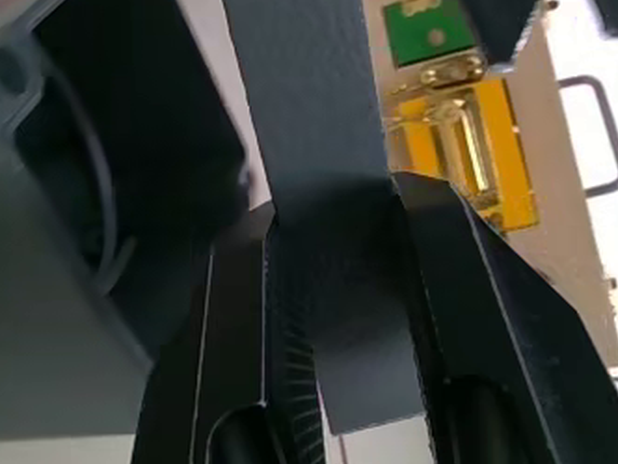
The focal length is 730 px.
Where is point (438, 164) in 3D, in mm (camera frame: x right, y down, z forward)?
(85, -45, 487)

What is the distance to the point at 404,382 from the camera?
0.341 ft

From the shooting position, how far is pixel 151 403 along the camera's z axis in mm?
68

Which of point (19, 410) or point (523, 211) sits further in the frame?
point (523, 211)

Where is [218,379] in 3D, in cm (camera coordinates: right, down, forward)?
(-0.8, 1.3, 6.8)

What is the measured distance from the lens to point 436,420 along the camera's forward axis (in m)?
0.066

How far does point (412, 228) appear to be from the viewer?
3.17 inches

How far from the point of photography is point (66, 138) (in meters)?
0.153

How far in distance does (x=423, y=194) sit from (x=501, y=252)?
0.015 meters

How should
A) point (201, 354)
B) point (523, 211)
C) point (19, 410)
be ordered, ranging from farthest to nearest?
point (523, 211), point (19, 410), point (201, 354)

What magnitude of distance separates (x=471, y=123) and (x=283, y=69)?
0.419m

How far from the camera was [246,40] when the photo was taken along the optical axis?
0.267ft

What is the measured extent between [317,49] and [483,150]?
0.420 meters

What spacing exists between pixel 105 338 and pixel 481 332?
5.8cm

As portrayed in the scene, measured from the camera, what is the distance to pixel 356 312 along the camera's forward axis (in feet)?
0.321

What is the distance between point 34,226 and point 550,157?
0.437m

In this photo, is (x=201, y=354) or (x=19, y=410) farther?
(x=19, y=410)

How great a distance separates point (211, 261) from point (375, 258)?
21 millimetres

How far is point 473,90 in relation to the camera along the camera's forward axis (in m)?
0.484

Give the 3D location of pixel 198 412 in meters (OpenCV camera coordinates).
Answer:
(-0.010, 0.016, 0.065)

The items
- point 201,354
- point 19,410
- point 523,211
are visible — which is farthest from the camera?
point 523,211

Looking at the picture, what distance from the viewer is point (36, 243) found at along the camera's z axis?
0.094 meters
